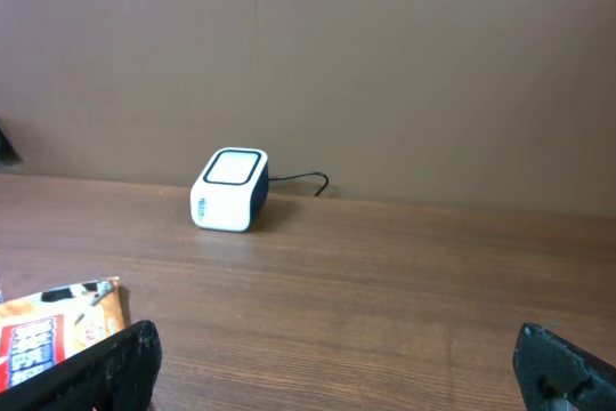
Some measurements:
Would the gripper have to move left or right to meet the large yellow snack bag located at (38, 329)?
left
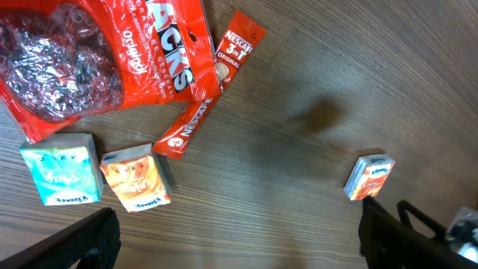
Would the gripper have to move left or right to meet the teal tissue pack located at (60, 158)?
left
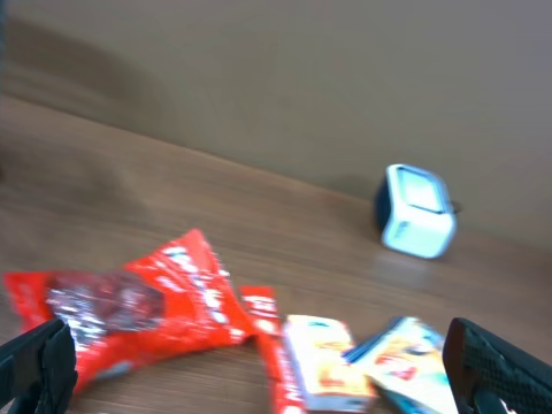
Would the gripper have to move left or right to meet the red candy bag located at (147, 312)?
left
